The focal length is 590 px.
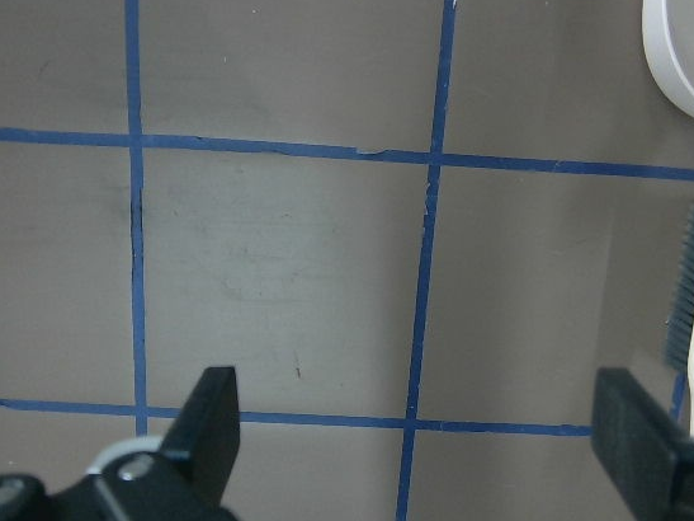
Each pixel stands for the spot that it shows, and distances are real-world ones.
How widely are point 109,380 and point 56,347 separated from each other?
52 mm

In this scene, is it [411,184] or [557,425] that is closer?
[411,184]

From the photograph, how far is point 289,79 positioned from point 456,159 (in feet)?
0.481

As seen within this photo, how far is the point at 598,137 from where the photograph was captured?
467 millimetres

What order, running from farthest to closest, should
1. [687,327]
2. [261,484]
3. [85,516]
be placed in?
[261,484] → [687,327] → [85,516]

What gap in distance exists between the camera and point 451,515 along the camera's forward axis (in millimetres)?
522

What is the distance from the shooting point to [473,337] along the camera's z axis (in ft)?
1.632

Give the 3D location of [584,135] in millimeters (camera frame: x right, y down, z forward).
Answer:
(192, -101, 466)

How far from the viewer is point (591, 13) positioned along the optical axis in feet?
1.469

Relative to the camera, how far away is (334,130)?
0.467 m

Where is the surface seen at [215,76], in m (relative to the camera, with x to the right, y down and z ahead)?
(-0.103, -0.144, 0.461)

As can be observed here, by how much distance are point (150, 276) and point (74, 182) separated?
9.6cm

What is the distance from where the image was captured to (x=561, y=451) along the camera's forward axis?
1.678ft

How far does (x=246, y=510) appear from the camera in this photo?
533 millimetres

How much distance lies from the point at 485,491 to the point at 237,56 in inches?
16.63

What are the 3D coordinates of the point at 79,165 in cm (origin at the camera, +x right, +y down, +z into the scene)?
(-21.4, -7.6, 47.6)

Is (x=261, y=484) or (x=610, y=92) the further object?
(x=261, y=484)

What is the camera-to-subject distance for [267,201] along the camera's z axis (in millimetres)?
479

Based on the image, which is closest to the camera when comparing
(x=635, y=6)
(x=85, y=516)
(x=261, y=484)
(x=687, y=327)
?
(x=85, y=516)

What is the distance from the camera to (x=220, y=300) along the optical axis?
0.496 meters

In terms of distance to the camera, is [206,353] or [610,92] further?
[206,353]

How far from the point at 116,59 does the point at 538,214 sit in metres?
0.358

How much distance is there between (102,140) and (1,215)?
104mm
